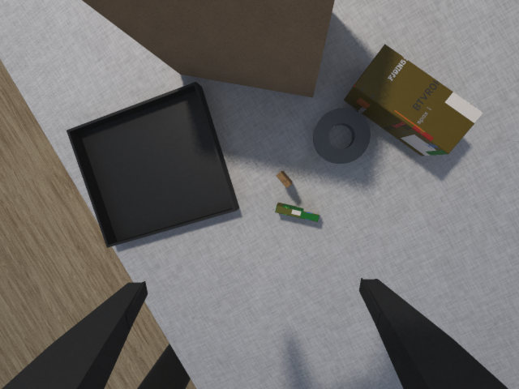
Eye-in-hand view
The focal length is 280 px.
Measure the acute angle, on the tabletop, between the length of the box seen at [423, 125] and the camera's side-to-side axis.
36°
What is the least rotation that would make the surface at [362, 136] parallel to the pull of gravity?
90°
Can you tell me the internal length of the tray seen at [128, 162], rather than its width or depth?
193 millimetres
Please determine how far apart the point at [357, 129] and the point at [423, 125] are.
75 millimetres
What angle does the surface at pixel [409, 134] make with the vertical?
0°
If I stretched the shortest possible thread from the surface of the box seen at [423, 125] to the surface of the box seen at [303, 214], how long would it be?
135 millimetres
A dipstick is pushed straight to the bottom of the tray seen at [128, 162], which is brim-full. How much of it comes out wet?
20 millimetres
